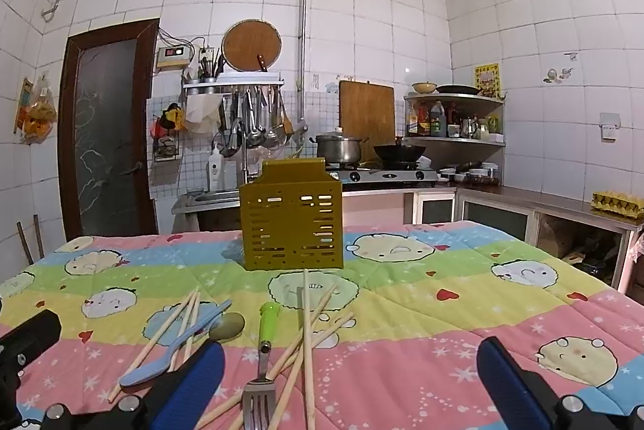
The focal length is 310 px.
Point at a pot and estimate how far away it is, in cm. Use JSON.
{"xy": [341, 150], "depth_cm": 152.7}
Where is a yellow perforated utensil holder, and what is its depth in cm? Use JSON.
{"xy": [291, 211], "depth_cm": 43.0}
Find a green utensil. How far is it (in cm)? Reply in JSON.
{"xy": [269, 312], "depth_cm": 30.6}
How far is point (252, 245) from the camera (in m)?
0.439
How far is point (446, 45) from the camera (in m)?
2.096
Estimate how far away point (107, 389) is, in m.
0.172
